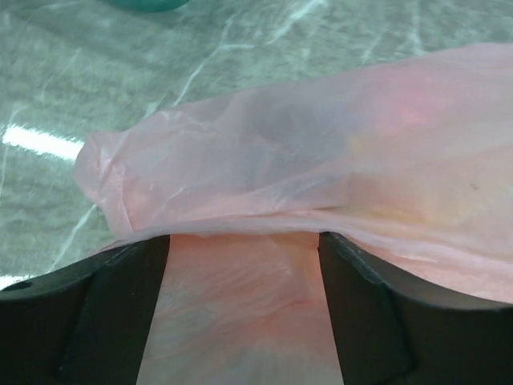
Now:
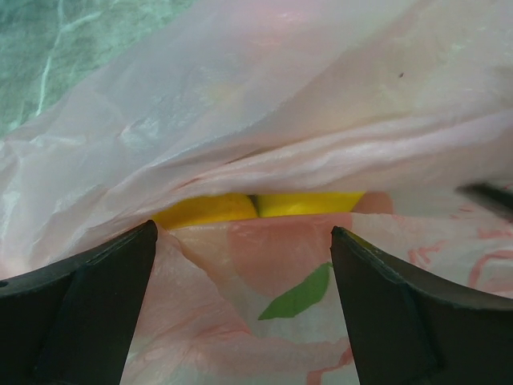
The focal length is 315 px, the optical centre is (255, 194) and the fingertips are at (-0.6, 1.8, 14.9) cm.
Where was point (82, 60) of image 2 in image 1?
[225, 76]
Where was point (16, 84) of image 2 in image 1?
[167, 74]
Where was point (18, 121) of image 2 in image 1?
[157, 104]
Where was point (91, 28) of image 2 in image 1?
[242, 55]
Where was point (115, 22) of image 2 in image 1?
[261, 58]
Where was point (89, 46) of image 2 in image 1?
[235, 68]
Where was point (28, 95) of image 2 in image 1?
[173, 86]
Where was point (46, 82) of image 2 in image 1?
[191, 82]
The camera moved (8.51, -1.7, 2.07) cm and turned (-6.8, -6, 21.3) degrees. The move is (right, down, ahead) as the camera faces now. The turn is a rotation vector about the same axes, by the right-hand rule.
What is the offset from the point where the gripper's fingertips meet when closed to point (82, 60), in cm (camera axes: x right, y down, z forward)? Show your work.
Match in image 1: (225, 76)
Lens distortion: small
With the camera's turn undone = (225, 76) rotated by (6.8, 6, -21.3) degrees = (207, 48)
Disparity in x = 207 - 82 = 125 px
Pixels from centre = 207 - 255 = -48 px
Depth = (focal length * move right - pixels from centre * move ahead) / disparity = (315 * 8.51 - (-48) * 2.07) / 125 = (2680.65 - (-99.36)) / 125 = 2780.01 / 125 = 22.2 cm
Right of the camera ≈ -12.4 cm
Down from the camera ≈ -9.6 cm
Offset = (right, down, depth) - fingertips = (-12.4, -9.6, 22.2) - (-0.6, 1.8, 14.9) = (-11.8, -11.4, 7.3) cm
Would closing now pinch that exact spot? no
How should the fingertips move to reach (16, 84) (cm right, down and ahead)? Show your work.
Match in image 1: (167, 74)
Lens distortion: small
With the camera's turn undone = (167, 74) rotated by (6.8, 6, -21.3) degrees = (153, 70)
Disparity in x = 153 - 16 = 137 px
Pixels from centre = 153 - 255 = -102 px
Depth = (focal length * move right - pixels from centre * move ahead) / disparity = (315 * 8.51 - (-102) * 2.07) / 137 = (2680.65 - (-211.14)) / 137 = 2891.79 / 137 = 21.1 cm
Right of the camera ≈ -16.2 cm
Down from the camera ≈ -7.5 cm
Offset = (right, down, depth) - fingertips = (-16.2, -7.5, 21.1) - (-0.6, 1.8, 14.9) = (-15.6, -9.3, 6.2) cm
Would closing now pinch that exact spot? no
